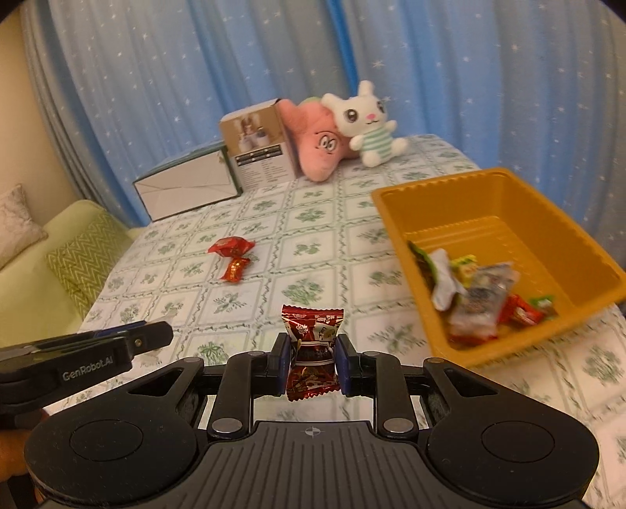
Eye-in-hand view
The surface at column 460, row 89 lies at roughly 640 mm from the camera.
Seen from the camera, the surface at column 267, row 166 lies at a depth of 637 mm.
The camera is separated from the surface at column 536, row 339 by 159 mm.
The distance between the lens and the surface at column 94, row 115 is 961 mm.
